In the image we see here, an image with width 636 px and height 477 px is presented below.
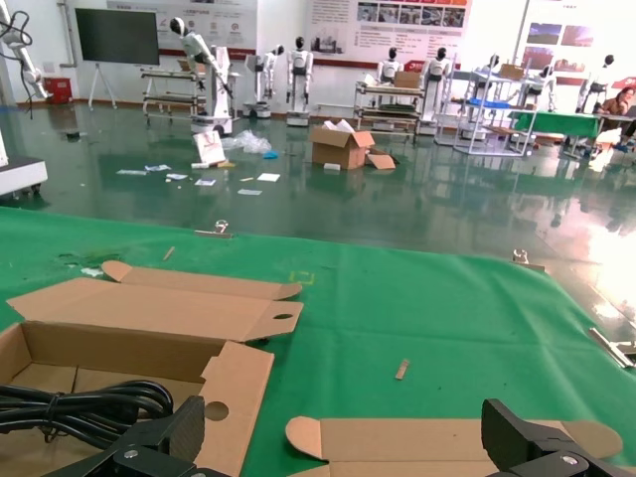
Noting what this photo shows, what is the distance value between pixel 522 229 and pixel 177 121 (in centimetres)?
477.7

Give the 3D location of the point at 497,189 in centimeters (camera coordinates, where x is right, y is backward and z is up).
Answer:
(180.1, -394.0, 52.7)

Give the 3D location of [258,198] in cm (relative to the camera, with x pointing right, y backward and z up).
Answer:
(-51.2, -326.6, 35.9)

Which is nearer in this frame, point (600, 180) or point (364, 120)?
point (600, 180)

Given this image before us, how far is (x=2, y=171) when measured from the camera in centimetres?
252.2

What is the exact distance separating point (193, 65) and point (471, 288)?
5.257 metres

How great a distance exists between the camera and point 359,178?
394.2 cm

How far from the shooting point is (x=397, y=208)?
328.8cm

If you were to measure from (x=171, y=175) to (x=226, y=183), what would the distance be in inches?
21.14

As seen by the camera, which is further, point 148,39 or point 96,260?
point 148,39

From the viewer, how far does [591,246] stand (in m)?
2.838

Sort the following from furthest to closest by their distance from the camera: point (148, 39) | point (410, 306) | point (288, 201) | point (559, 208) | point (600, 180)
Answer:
point (148, 39), point (600, 180), point (559, 208), point (288, 201), point (410, 306)

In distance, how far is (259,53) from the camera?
18.867 ft

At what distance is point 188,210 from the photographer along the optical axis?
2907 mm

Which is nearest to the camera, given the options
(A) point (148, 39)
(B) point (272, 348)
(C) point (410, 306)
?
(B) point (272, 348)

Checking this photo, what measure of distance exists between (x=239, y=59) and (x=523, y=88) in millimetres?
3909

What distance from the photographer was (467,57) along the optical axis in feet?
17.430

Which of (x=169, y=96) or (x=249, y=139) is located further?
(x=169, y=96)

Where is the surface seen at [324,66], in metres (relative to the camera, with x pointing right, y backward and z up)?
(0.064, -5.714, 2.579)

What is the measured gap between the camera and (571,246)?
2.818 meters

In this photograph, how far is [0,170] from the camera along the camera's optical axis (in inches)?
99.14

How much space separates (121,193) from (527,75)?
4897mm

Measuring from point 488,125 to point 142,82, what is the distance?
506.7cm
